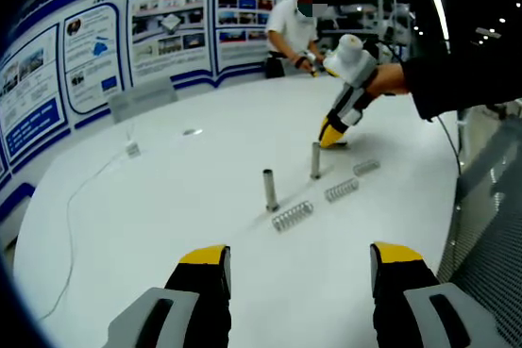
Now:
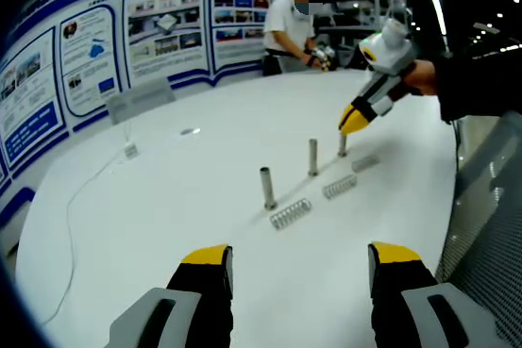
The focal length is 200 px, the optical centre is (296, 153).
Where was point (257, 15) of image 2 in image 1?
[260, 17]
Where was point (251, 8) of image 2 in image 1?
[255, 10]
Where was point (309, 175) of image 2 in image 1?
[311, 178]
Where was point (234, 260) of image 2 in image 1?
[232, 262]
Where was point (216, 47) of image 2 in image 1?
[219, 48]
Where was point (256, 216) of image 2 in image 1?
[257, 218]
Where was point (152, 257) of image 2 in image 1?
[152, 257]
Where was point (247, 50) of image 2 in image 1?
[250, 52]
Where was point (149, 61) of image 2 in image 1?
[152, 61]
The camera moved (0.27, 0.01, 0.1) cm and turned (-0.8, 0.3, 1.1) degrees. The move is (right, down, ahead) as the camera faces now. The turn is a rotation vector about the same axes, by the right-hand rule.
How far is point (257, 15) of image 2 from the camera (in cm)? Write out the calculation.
In image 1: (260, 17)
Lens distortion: too large to triangulate
Depth by eye ≈ 211.9 cm
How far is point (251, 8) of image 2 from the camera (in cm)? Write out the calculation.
In image 1: (255, 10)
Lens distortion: too large to triangulate
Depth by eye ≈ 201.7 cm
